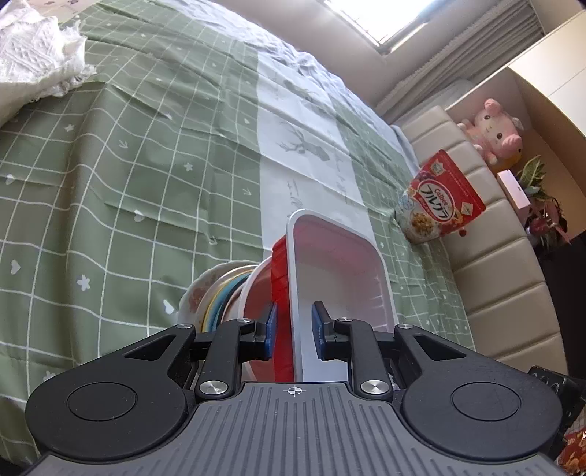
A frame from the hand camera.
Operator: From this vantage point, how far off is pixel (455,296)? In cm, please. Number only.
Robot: 83.5
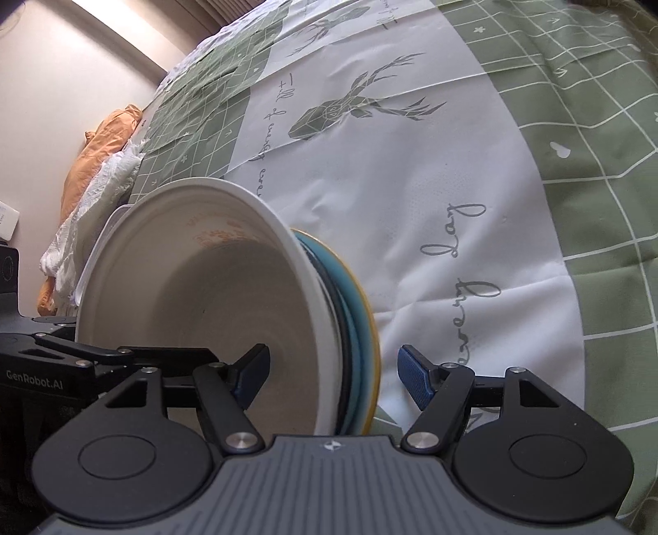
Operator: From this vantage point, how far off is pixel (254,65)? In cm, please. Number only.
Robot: 47.4
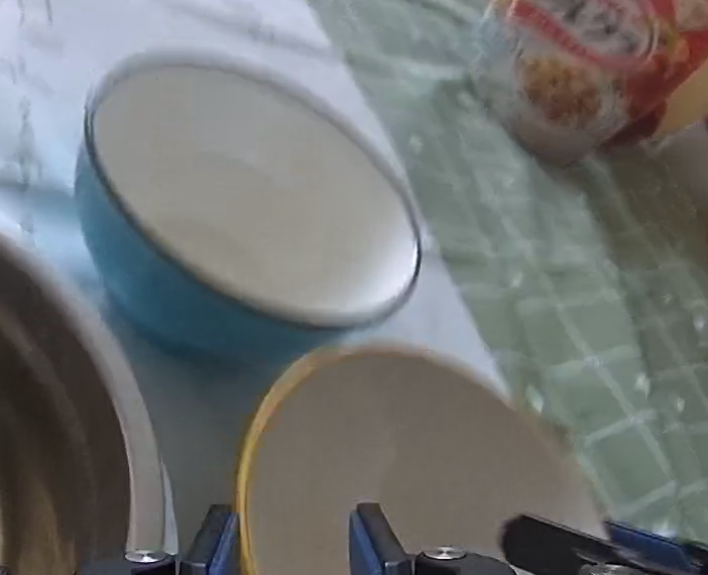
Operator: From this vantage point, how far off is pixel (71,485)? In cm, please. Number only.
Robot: 19.7
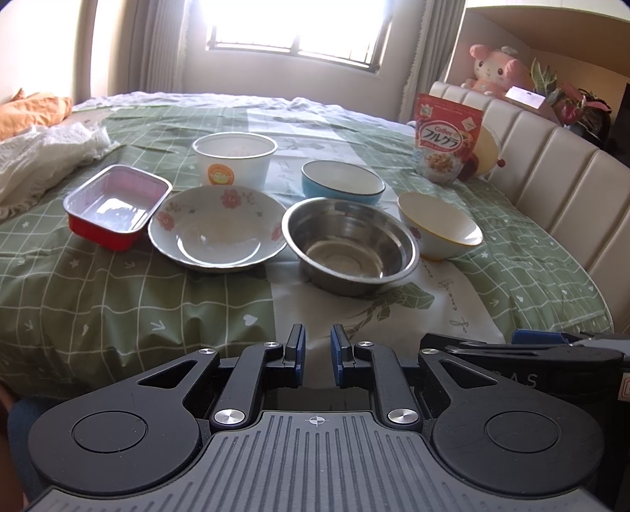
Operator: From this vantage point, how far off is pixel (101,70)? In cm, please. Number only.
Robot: 120.0
